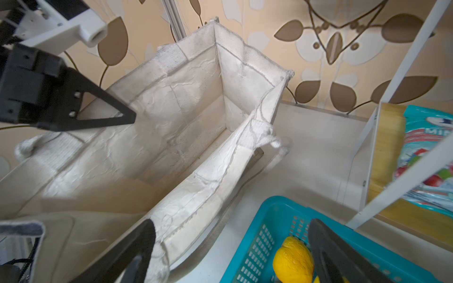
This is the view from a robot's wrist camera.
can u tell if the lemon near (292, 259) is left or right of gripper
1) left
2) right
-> 2
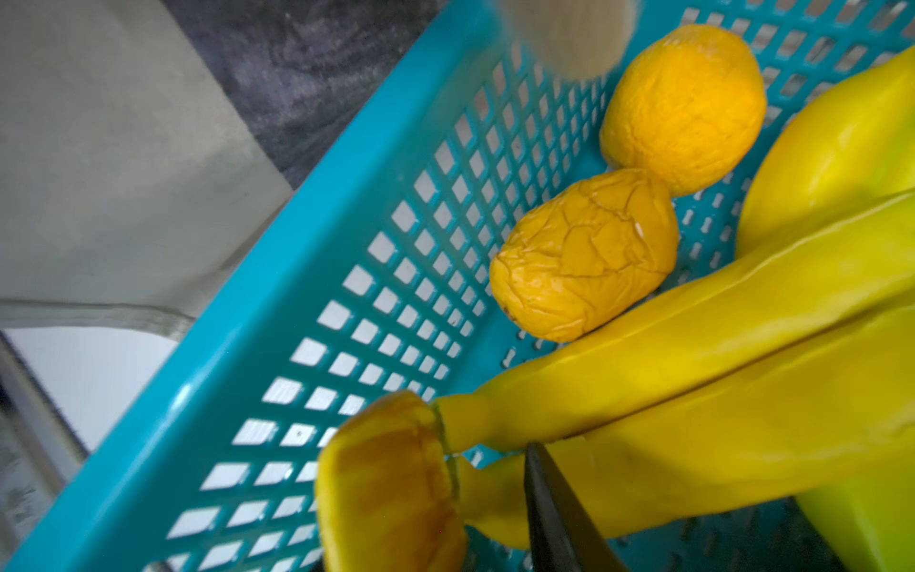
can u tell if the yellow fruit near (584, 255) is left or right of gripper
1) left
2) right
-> 2
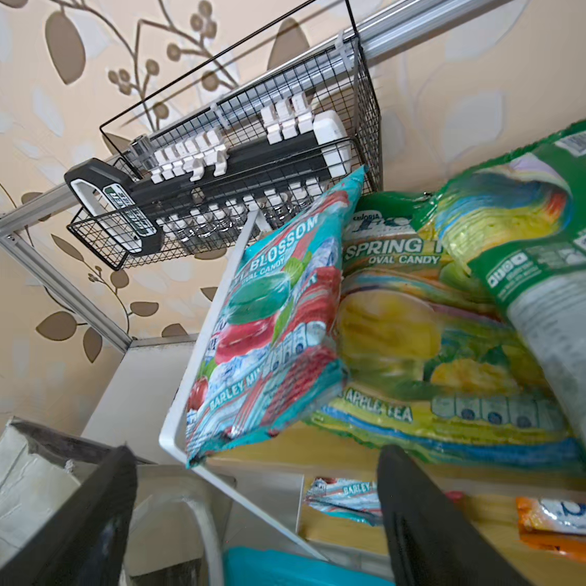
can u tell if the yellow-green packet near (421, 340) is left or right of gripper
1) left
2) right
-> 2
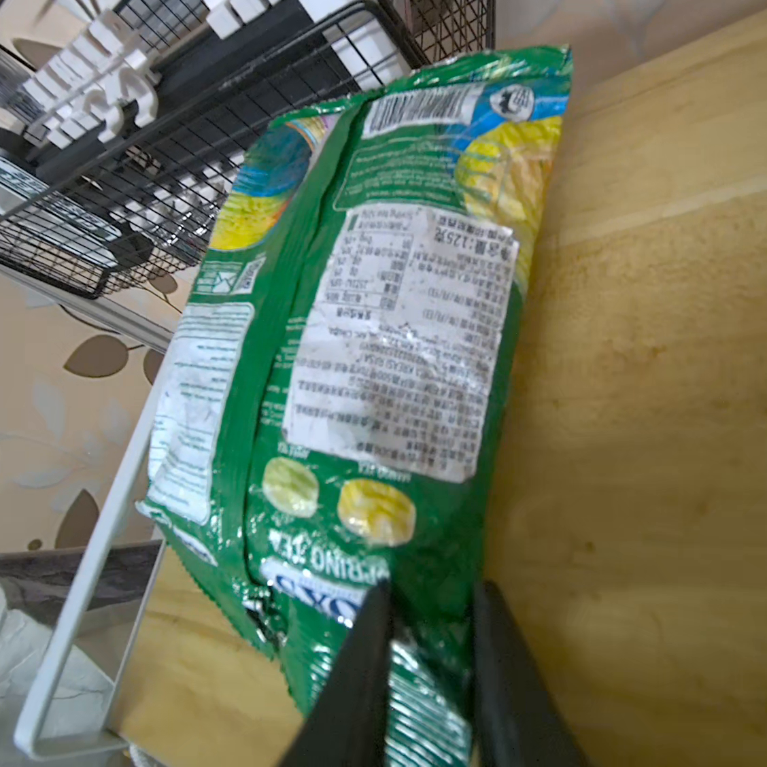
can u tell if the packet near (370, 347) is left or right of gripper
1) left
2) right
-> 1
